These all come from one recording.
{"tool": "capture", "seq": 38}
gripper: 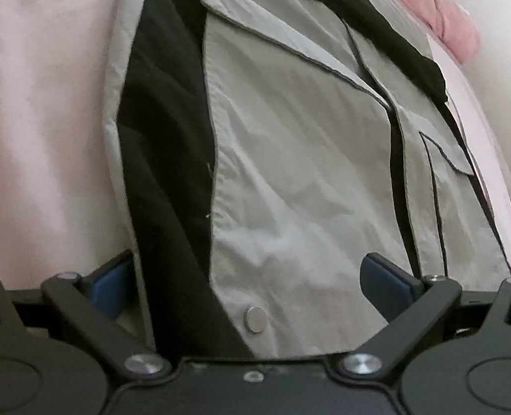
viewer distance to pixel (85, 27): 171 millimetres
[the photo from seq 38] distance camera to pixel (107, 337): 69 millimetres
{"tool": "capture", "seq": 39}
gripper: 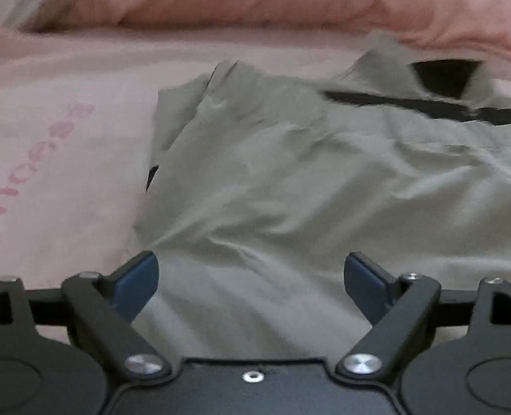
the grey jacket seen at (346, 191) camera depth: 243 millimetres
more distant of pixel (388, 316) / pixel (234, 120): pixel (234, 120)
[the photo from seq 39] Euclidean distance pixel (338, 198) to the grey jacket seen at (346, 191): 9 millimetres
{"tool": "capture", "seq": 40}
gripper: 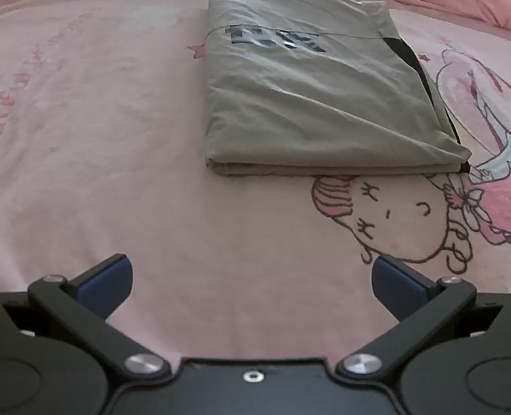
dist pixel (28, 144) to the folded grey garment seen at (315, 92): 288 millimetres
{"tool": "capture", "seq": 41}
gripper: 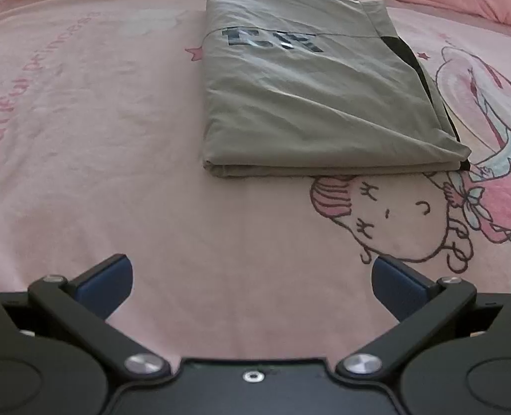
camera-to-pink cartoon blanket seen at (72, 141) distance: 320 millimetres
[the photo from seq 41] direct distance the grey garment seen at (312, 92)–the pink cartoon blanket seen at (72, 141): 240 millimetres
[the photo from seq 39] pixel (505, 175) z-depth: 232 millimetres
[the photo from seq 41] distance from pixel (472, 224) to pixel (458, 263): 57 millimetres
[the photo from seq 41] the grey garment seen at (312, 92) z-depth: 347 millimetres
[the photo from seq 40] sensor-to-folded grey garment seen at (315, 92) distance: 348 millimetres
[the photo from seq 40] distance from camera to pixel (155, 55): 432 millimetres
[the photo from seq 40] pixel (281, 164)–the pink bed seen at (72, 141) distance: 197 millimetres
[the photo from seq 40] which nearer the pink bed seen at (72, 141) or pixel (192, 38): the pink bed seen at (72, 141)
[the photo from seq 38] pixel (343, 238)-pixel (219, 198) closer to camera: pixel (219, 198)
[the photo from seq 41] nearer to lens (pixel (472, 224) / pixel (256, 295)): pixel (256, 295)
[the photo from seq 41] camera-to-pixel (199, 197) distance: 300 millimetres
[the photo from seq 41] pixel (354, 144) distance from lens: 319 millimetres
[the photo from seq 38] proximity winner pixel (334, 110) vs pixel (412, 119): pixel (334, 110)
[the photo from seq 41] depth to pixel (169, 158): 324 millimetres
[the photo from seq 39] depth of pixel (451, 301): 89 millimetres
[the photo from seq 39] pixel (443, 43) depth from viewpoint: 545 millimetres
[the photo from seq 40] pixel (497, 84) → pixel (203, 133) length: 539 millimetres
